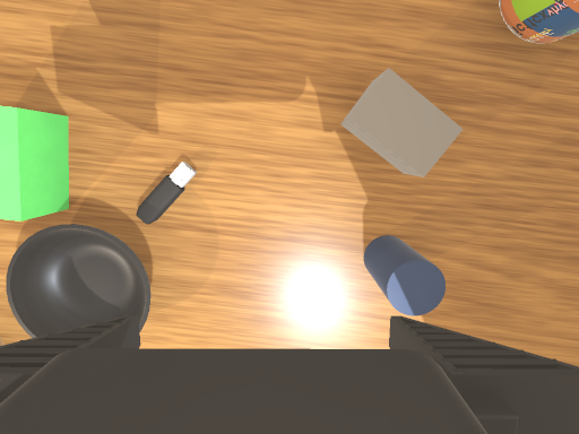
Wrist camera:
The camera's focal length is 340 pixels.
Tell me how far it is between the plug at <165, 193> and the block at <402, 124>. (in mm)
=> Around 166 mm.
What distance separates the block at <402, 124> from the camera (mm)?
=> The camera is 211 mm from the block at <402, 124>.
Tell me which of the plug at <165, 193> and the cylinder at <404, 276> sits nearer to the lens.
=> It's the cylinder.
